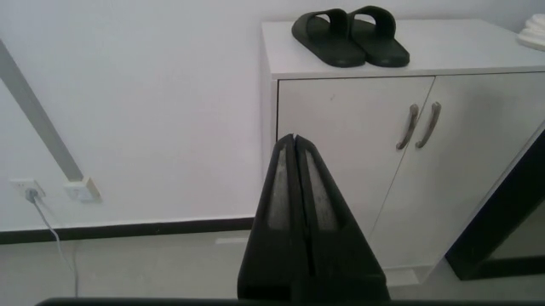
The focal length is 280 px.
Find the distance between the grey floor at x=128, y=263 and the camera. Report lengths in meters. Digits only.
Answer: 0.871
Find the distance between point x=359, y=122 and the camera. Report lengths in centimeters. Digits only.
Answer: 42.7
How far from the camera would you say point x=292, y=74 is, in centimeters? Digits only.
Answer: 36.0
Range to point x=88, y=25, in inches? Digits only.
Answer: 21.1
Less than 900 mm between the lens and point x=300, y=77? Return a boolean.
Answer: True
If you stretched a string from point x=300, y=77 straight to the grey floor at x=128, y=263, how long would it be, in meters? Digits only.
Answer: 0.826
